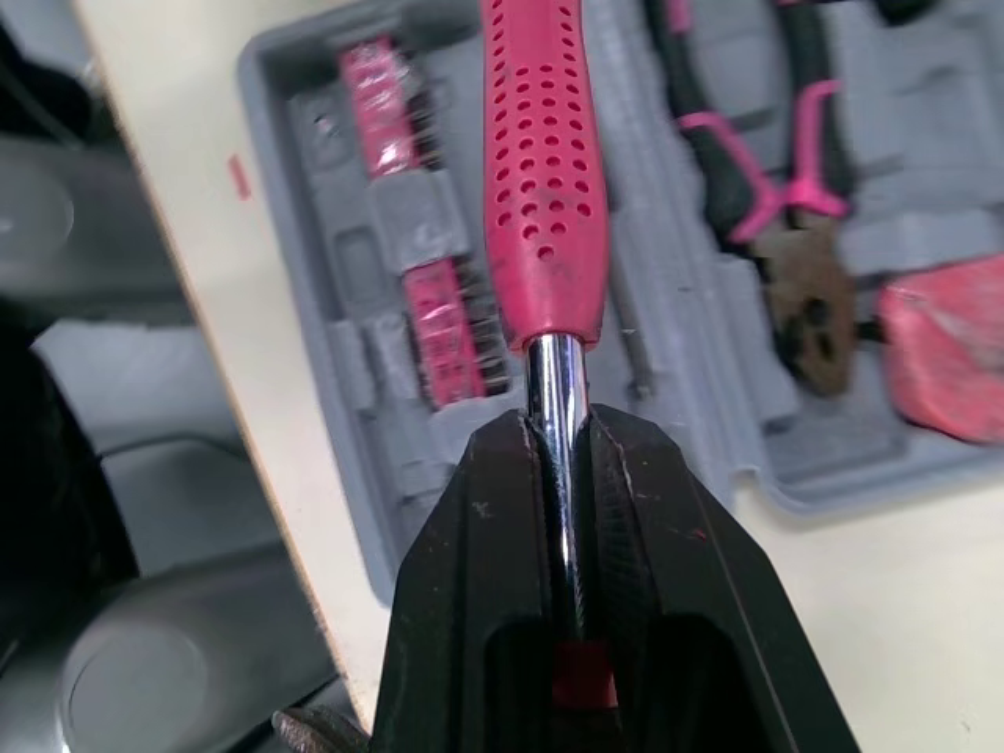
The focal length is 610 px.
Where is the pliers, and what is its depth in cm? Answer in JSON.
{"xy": [778, 226], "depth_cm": 19.0}
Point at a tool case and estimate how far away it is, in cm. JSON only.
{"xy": [684, 360], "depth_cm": 19.0}
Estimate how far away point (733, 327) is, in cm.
19.1
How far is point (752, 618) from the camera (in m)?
0.058
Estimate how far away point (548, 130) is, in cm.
10.6
